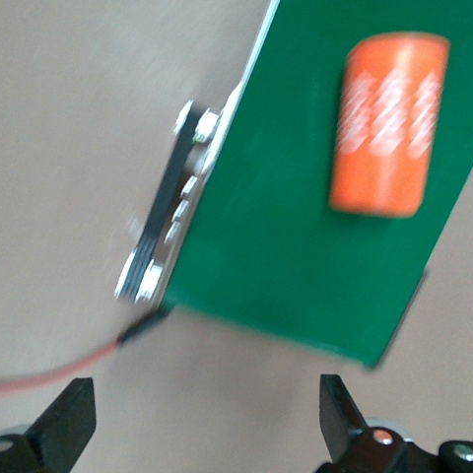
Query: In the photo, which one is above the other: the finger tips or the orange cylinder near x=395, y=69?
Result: the orange cylinder near x=395, y=69
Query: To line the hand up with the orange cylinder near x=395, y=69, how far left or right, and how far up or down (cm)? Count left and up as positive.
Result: [-8.9, +14.4]
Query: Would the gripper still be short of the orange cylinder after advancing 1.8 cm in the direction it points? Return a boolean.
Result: true
